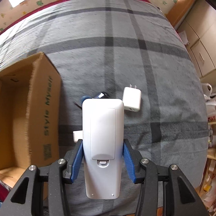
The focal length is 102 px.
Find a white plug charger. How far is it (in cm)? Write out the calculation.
Location: (132, 99)
Endpoints: (130, 111), (133, 87)
Span in the image = sqrt((133 - 130)**2 + (111 - 87)**2) = 24 px
Actual span ~ 5.7 cm
Depth = focal length * actual span / span in the image = 102 * 5.7 / 24 = 24.2 cm
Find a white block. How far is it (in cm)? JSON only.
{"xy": [77, 135], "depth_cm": 21.9}
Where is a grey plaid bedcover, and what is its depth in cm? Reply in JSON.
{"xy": [138, 66], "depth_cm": 25.9}
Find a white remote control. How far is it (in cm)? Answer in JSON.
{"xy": [103, 143], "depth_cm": 9.9}
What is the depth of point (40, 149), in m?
0.150
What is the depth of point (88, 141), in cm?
10.0
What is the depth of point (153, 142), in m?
0.227
